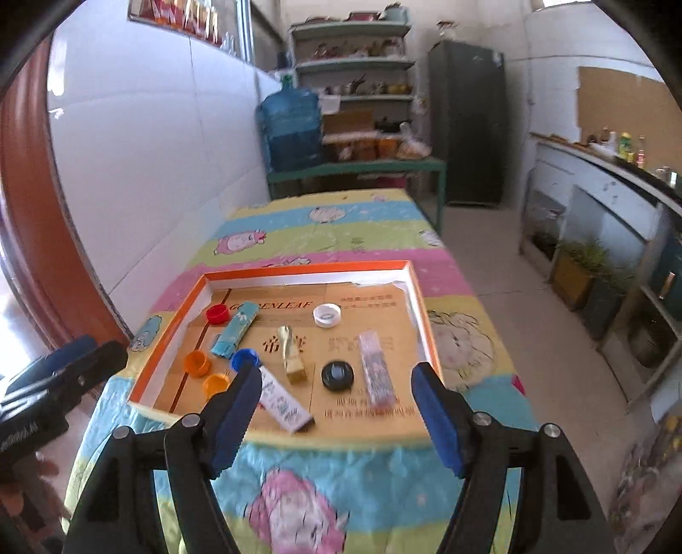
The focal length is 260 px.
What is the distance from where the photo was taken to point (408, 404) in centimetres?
21.0

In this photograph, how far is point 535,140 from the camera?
0.88m

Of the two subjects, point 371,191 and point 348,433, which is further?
point 371,191

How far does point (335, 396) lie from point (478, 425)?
6.73 inches

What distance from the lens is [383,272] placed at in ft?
1.11

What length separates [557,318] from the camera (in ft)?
2.94

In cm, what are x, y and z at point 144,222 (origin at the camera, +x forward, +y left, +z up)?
(35.1, 33.6, 13.1)

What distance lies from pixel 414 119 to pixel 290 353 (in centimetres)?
223.1

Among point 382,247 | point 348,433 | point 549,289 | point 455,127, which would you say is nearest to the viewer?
point 348,433

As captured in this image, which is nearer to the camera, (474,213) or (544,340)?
(544,340)

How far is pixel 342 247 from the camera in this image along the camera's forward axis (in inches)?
17.39

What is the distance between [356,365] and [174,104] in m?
0.63

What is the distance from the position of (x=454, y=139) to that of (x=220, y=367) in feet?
7.05

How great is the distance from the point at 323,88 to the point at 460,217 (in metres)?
1.61

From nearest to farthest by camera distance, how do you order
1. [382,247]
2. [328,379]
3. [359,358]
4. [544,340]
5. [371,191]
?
1. [328,379]
2. [359,358]
3. [382,247]
4. [371,191]
5. [544,340]

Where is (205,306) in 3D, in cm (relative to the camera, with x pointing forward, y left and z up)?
(34.5, 19.1, -1.3)

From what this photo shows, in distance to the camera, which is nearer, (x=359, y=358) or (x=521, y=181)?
(x=359, y=358)

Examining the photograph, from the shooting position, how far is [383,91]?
161.8 centimetres

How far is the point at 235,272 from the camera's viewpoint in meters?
0.35

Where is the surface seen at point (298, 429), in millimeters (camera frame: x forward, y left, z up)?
(192, 32, -107)

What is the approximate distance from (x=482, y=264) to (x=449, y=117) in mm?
1202

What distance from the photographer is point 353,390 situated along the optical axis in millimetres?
227

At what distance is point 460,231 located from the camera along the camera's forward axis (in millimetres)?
1599
